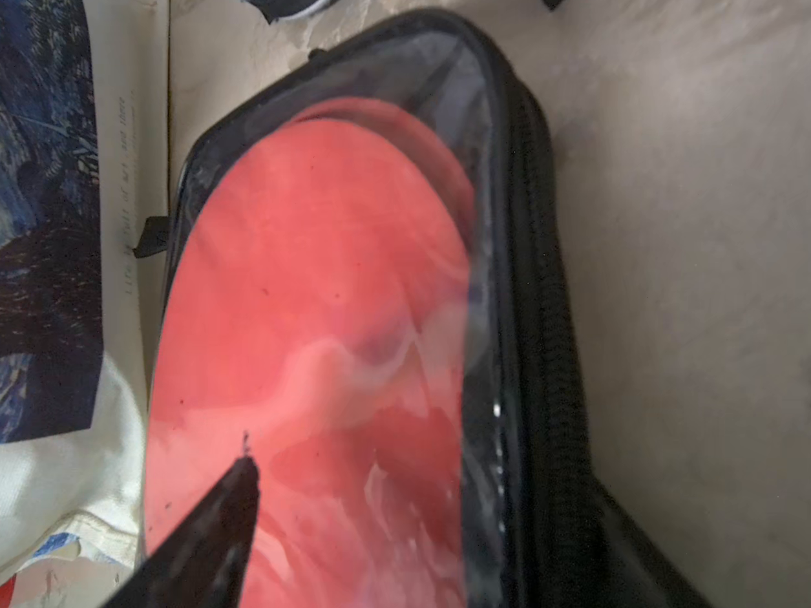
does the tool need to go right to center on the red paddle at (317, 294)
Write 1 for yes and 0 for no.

0

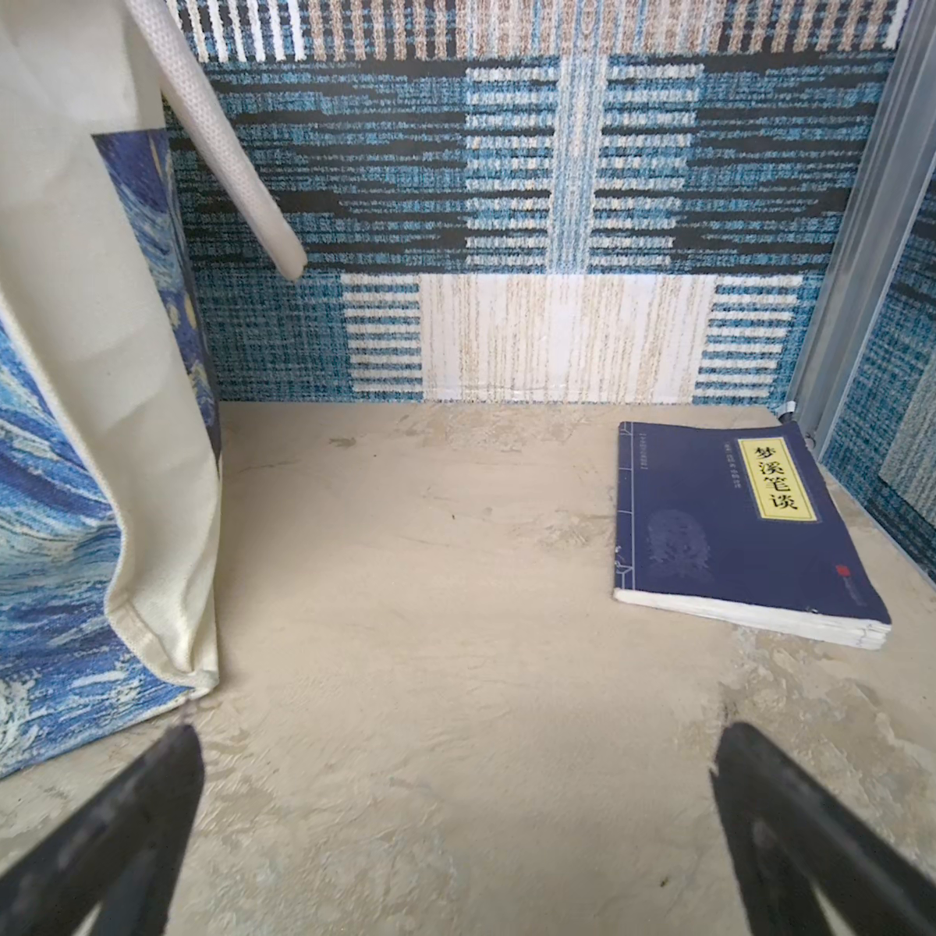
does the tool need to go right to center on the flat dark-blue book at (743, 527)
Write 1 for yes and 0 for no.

1

